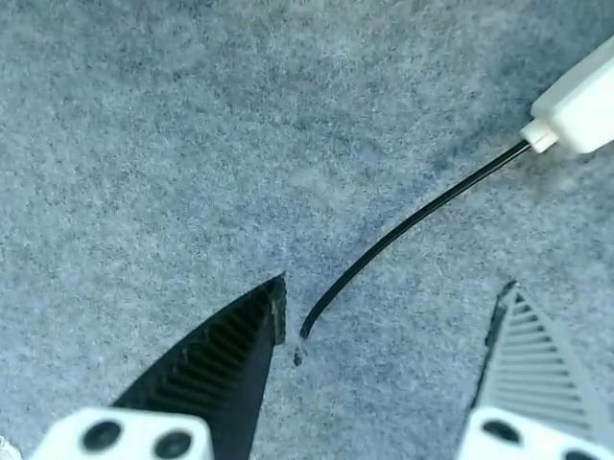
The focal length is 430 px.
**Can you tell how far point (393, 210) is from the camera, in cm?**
It's roughly 17.8 centimetres from the lens.

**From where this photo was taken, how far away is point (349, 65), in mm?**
Approximately 171 millimetres.

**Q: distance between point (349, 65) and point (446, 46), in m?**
Straight line: 0.036 metres.

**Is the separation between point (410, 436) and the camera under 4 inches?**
nope

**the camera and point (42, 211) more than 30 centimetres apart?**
nope

